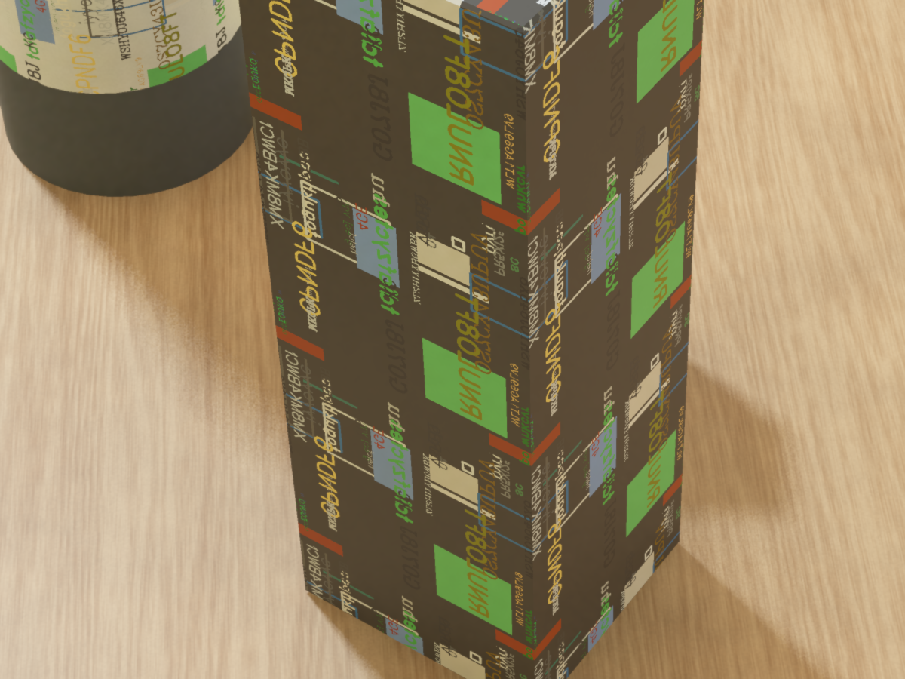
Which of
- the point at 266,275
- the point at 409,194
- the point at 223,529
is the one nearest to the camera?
the point at 409,194

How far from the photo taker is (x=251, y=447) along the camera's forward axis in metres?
0.722

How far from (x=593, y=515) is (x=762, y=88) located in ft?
0.729

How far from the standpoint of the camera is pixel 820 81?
81.5 centimetres

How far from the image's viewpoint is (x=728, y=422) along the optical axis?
72.3 centimetres

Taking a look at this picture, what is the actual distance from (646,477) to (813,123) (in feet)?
0.614

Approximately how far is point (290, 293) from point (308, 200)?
0.033 m

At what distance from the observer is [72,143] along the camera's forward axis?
77.8 cm

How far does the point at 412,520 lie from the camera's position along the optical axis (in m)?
0.635

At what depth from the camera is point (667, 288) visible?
0.615m

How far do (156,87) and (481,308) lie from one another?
227 mm

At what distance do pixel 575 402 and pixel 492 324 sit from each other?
0.132ft

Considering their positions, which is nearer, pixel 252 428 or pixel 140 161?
pixel 252 428

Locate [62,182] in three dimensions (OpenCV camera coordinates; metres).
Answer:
(-0.114, -0.046, 0.791)

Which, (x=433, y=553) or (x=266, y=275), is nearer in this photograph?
(x=433, y=553)

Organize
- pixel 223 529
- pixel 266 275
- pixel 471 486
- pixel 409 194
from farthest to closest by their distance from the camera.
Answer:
pixel 266 275, pixel 223 529, pixel 471 486, pixel 409 194

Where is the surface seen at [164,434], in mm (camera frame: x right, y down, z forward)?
(-77, 25, 726)

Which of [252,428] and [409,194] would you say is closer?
[409,194]

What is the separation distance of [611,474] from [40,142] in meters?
0.234

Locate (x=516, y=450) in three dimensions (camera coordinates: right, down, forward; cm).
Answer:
(1.4, 2.4, 59.0)

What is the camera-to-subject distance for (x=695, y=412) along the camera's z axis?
725 millimetres

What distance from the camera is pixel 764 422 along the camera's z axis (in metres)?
0.722

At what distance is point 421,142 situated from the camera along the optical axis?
0.541 metres
